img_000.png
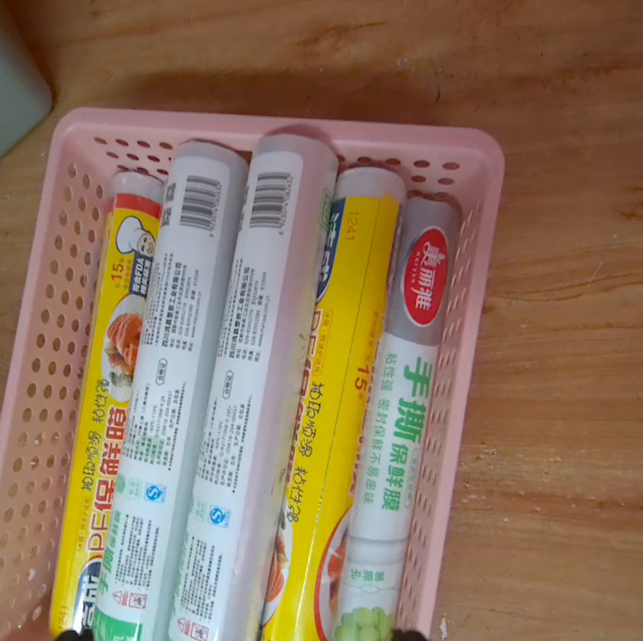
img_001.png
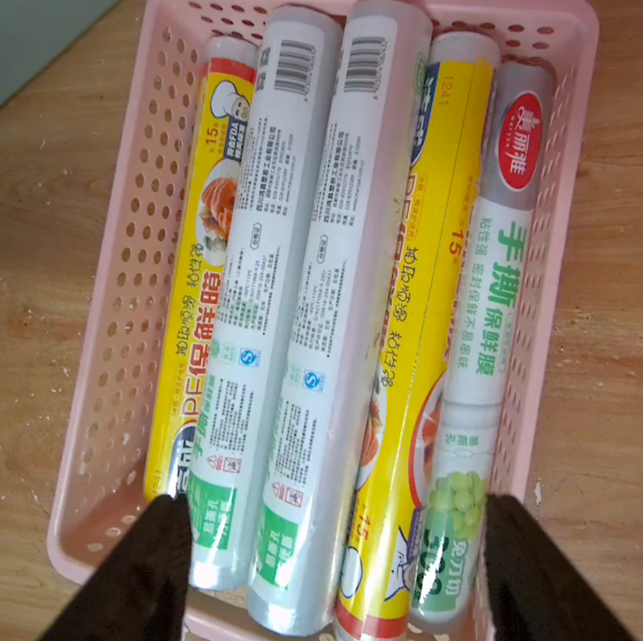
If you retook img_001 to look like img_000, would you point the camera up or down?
Up
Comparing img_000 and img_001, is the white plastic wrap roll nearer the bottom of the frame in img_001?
No
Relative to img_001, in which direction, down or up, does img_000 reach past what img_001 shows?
Up
